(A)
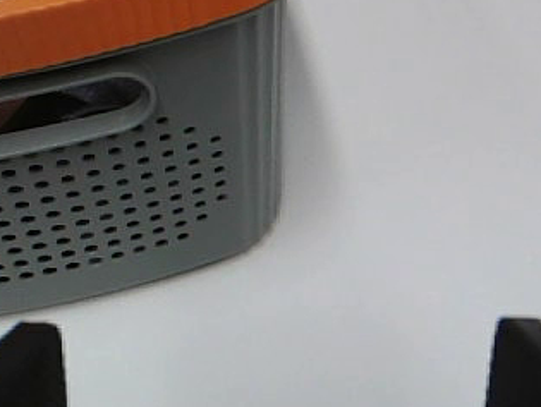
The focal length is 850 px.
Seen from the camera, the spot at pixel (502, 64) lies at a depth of 522 mm.
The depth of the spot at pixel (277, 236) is 446 mm.
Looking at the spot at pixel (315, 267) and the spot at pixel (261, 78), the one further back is the spot at pixel (315, 267).
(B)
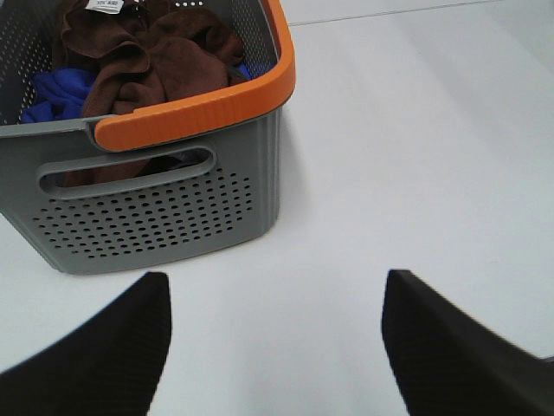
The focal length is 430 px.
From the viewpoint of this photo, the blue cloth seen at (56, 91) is 451 mm away.
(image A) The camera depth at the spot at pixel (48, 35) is 273 mm.
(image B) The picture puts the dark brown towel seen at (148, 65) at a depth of 446 mm.
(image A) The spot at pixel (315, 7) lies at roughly 560 mm from the camera.
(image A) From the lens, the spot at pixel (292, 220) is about 452 mm away.
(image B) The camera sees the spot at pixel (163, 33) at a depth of 537 mm.
